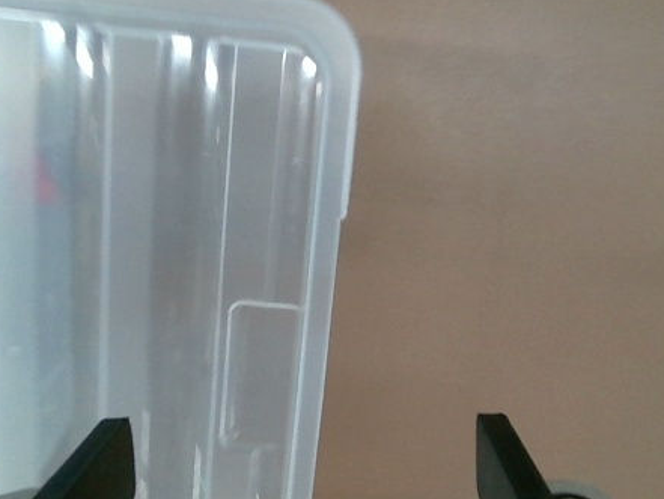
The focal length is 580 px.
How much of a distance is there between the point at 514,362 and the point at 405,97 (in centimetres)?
23.9

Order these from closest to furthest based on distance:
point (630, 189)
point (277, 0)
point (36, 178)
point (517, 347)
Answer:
point (277, 0) → point (36, 178) → point (630, 189) → point (517, 347)

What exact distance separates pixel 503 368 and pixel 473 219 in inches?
5.20

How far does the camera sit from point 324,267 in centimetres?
29.1

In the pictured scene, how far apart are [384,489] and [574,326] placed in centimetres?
21.9

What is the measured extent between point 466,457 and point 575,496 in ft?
1.432

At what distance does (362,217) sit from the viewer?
469 millimetres

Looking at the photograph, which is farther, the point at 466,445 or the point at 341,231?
the point at 466,445

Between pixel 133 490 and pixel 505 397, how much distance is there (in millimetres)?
405

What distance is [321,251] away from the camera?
0.946ft

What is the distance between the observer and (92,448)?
134mm

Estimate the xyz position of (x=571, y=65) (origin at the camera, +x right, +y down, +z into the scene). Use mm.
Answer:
(183, -140, 431)

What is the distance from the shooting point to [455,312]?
1.591 feet

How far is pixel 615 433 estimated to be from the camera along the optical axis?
505mm

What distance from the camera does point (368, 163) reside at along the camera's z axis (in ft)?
1.501

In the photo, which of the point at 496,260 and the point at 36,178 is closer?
the point at 36,178

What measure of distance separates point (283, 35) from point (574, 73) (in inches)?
10.70

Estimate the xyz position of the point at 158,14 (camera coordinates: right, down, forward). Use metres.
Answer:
(-0.079, -0.107, 0.260)

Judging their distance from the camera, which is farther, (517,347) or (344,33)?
(517,347)

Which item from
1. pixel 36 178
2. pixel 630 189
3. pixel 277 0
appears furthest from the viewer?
pixel 630 189

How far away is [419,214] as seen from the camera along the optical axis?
0.466 m

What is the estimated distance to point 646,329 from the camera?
0.481 m

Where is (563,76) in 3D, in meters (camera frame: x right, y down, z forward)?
(0.177, -0.132, 0.433)
